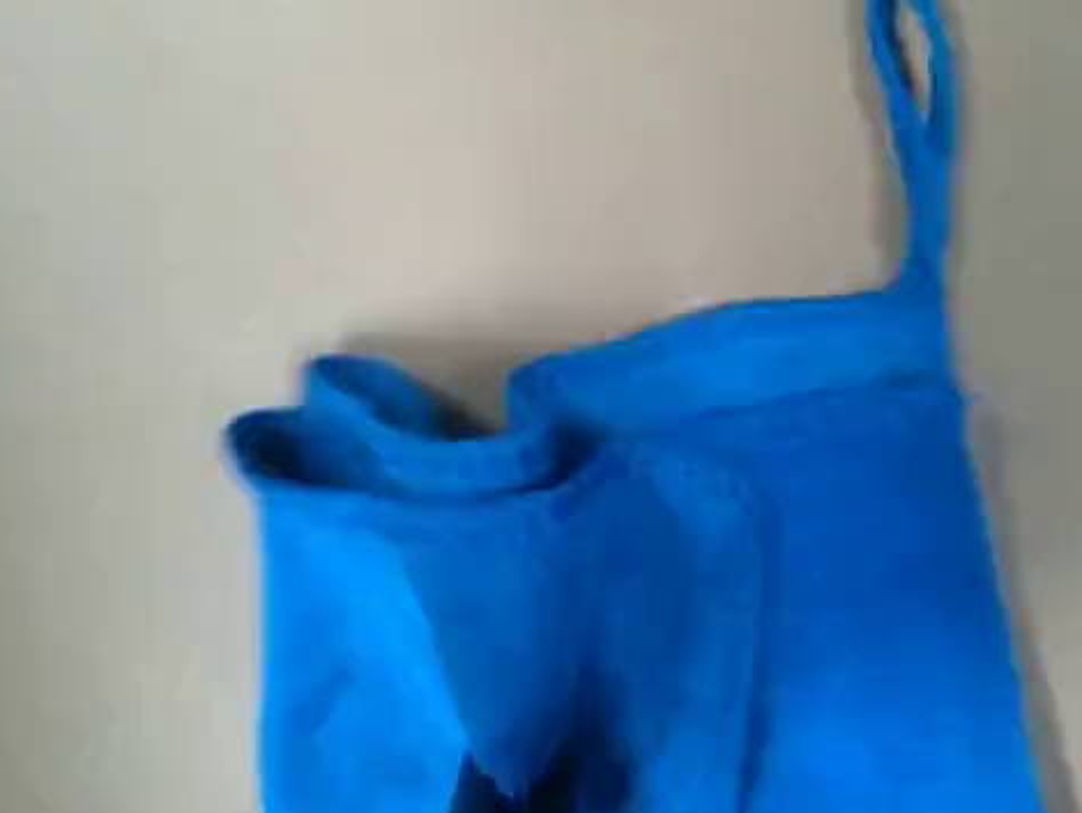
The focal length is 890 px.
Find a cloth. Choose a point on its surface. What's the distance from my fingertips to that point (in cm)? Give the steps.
Where the fingertips would meet: at (522, 795), depth: about 15.6 cm
Cloth: at (710, 570), depth: about 15.6 cm
Ahead = object depth - fingertip depth = 15.6 - 15.6 = 0.0 cm
Right of the fingertips: about 3.3 cm
Down from the fingertips: about -3.9 cm
Distance = sqrt(ahead^2 + right^2 + down^2) = sqrt(0.0^2 + 3.3^2 + (-3.9)^2) = 5.1 cm
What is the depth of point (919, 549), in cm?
15.4
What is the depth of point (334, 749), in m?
0.169
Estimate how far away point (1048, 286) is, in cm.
14.1
